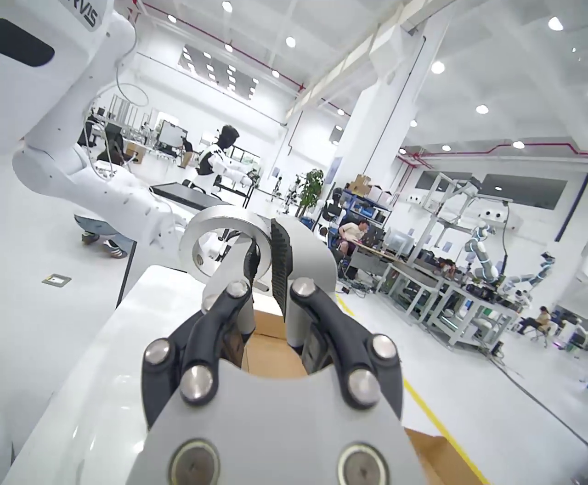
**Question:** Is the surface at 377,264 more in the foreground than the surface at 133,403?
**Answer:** no

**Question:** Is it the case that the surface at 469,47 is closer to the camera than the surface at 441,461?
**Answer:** no

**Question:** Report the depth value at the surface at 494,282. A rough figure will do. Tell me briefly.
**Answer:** The z-distance from the camera to the surface at 494,282 is 2.9 m.

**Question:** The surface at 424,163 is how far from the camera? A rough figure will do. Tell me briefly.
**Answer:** The z-distance from the camera to the surface at 424,163 is 6.2 m.

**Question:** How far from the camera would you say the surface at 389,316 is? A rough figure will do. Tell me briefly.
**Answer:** Along the camera's viewing axis, the surface at 389,316 is 3.1 m out.

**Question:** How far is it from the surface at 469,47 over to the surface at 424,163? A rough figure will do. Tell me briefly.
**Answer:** A string stretched from the surface at 469,47 to the surface at 424,163 would measure 3.6 m.

